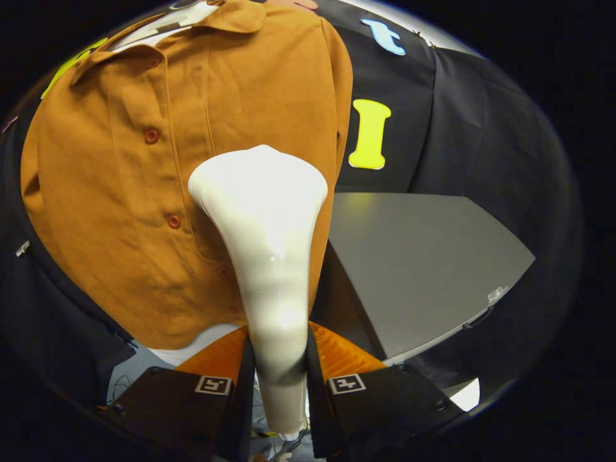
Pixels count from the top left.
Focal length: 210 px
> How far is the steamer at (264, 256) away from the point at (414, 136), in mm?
957 millimeters.
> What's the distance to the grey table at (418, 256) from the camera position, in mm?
250 millimeters.
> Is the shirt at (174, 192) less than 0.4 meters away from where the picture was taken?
Yes.
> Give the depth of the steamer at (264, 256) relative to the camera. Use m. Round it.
0.12 meters.
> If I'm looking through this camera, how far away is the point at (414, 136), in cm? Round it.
76 centimeters.
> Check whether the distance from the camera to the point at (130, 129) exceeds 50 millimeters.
Yes.
